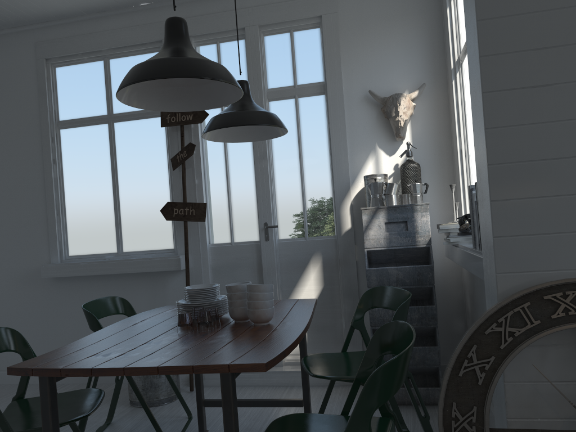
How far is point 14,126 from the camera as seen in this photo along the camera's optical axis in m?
5.17

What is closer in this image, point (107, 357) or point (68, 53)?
point (107, 357)

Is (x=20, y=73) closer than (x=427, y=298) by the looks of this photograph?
No

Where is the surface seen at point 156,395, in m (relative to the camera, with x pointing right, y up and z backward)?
(-1.10, -1.42, -4.17)

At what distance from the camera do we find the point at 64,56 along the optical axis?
5.07m

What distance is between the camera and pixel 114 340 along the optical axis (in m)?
2.47

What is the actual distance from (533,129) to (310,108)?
2.82 metres

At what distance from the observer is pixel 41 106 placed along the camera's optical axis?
509 cm

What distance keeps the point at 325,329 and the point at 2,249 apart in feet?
11.4

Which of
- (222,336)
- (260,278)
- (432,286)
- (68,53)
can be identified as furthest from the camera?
(68,53)

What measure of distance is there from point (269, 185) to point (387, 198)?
3.78ft

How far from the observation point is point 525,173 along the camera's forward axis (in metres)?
2.01

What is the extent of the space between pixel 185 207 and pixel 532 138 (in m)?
3.23

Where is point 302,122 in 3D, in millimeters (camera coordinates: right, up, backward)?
(138, 954, -4631)

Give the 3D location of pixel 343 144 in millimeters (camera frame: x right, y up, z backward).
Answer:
(498, 726, -4480)

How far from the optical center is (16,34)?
5157mm

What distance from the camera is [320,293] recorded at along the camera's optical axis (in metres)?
4.59

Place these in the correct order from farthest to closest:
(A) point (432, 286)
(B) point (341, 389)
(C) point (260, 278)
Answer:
(C) point (260, 278), (B) point (341, 389), (A) point (432, 286)

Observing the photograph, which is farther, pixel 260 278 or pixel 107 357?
pixel 260 278

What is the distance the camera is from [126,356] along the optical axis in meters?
2.09

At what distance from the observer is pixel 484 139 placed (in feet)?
6.75

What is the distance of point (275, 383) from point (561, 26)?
3.53 meters

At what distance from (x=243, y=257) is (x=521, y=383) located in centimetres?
306
